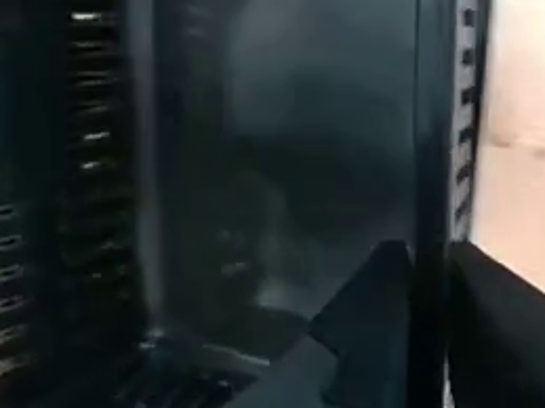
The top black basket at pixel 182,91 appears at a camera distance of 19.3cm.
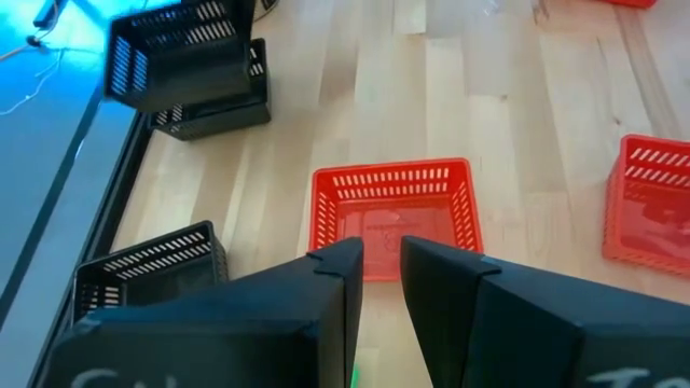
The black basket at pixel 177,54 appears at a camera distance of 47.5cm.
